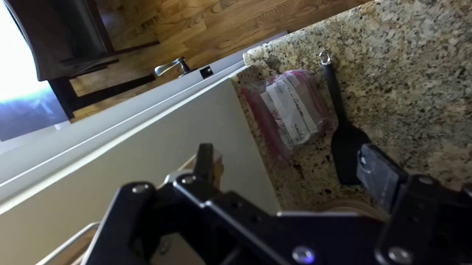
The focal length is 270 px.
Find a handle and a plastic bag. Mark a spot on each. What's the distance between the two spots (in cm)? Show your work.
Handle: pixel (326, 65), depth ≈ 60.5 cm
Plastic bag: pixel (287, 106), depth ≈ 61.0 cm
Difference in the image plane ≈ 12.5 cm
Depth difference = 61.0 - 60.5 = 0.5 cm
Distance = √(difference in the image plane² + depth difference²) = √(12.5² + 0.5²) = 12.5 cm
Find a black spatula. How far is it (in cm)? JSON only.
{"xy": [349, 138], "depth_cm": 65.1}
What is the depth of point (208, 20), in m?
1.702
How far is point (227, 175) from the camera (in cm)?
53.2
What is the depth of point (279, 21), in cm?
153.1
